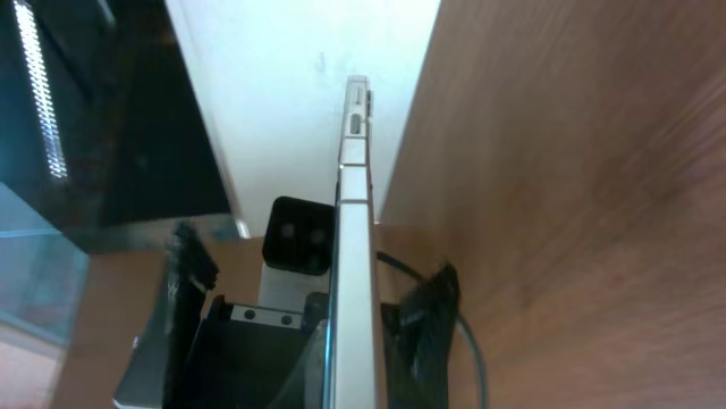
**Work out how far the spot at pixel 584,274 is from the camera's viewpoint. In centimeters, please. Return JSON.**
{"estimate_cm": 30.9}

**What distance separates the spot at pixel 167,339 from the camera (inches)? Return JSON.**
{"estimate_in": 5.5}

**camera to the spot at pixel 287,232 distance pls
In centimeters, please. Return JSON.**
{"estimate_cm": 23.4}

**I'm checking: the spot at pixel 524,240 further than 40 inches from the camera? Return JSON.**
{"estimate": false}

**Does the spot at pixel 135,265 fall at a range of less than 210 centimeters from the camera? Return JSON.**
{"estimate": true}

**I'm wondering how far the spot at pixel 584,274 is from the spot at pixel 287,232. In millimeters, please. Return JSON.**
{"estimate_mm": 251}

